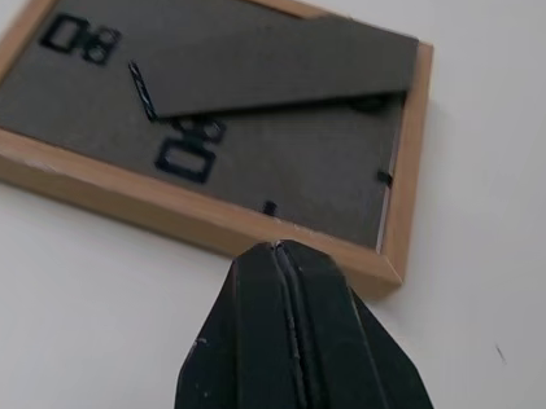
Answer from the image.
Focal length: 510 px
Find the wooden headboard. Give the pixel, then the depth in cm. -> There isn't a wooden headboard in this view.
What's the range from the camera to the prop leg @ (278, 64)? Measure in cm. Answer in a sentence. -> It's about 21 cm away.
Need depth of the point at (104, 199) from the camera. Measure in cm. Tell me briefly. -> Somewhere near 18 cm.
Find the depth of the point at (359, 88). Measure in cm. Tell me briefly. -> Approximately 21 cm.
